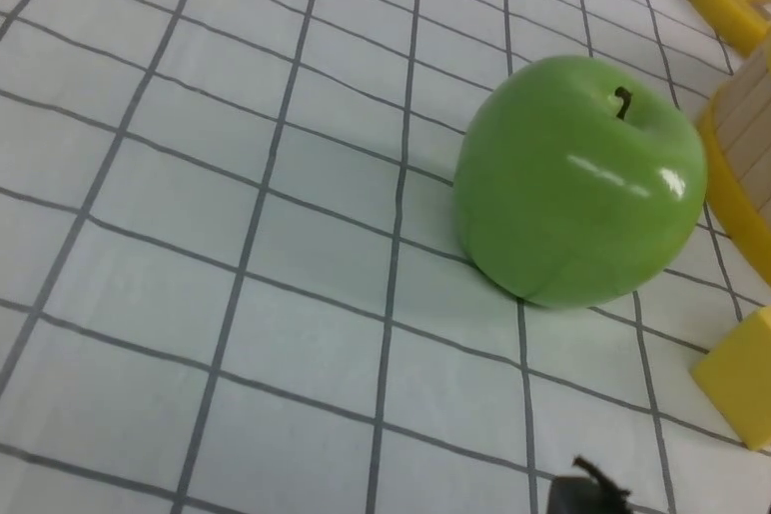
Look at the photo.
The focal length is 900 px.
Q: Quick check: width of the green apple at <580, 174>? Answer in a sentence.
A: The width across the green apple at <580, 174> works out to 7.7cm.
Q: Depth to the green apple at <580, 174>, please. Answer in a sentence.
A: The distance from the camera to the green apple at <580, 174> is 27.0cm.
